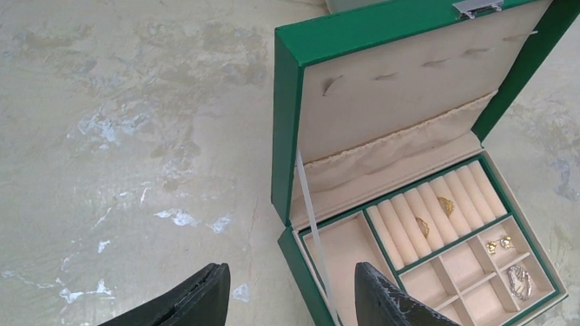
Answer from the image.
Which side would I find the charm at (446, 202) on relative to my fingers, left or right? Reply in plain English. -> With respect to the fingers, the charm at (446, 202) is located on the right.
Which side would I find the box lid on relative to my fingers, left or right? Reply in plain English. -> With respect to the fingers, the box lid is located on the right.
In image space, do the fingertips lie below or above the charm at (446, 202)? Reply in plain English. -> The fingertips appear below the charm at (446, 202) in the photo.
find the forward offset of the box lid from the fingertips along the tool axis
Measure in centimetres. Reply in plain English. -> The approach-axis offset between the TCP and the box lid is 14.4cm.
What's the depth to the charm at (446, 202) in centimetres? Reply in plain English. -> Measured from the camera, the charm at (446, 202) is 35.7cm away.
